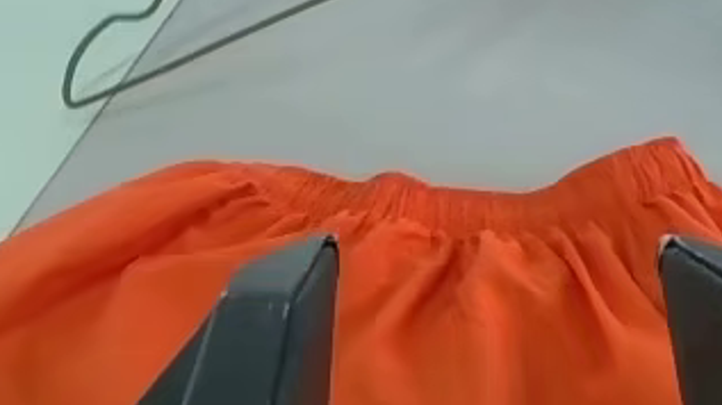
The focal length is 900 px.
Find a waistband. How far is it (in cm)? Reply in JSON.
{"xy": [643, 174], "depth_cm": 37.8}
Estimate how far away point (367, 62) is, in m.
0.52
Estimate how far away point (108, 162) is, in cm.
48.4
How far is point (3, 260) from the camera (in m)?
0.36
